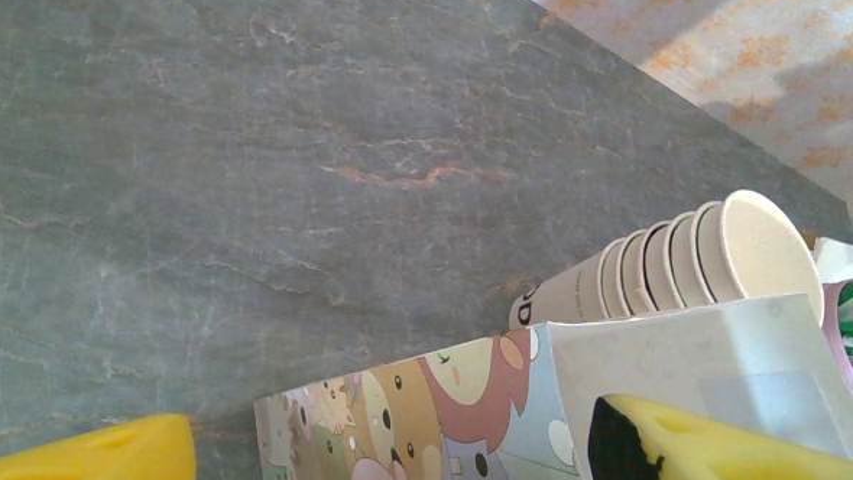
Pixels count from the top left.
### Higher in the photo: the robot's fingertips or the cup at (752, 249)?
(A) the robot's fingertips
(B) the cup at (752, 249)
(B)

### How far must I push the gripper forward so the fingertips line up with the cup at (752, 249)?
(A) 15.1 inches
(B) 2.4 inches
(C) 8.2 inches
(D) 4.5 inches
(C)

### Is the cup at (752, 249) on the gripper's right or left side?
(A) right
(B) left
(A)

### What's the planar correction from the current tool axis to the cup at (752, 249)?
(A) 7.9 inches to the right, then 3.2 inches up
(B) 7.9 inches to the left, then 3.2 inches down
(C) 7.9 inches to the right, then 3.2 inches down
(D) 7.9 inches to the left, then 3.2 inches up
(C)

